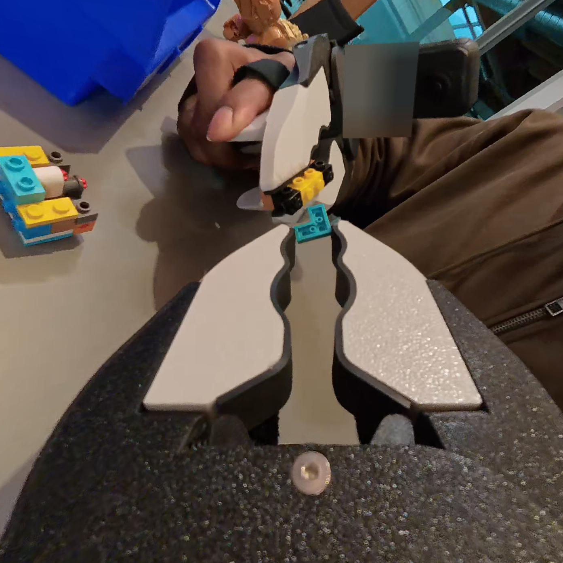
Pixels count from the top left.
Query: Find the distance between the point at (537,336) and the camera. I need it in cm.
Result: 24.7 cm.
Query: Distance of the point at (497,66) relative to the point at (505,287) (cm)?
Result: 478.8 cm.
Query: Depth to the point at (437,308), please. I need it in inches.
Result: 3.3 in.
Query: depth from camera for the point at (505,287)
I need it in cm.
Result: 27.2 cm.
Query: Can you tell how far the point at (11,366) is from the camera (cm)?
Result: 12.0 cm.
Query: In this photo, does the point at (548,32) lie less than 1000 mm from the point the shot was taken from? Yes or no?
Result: No.
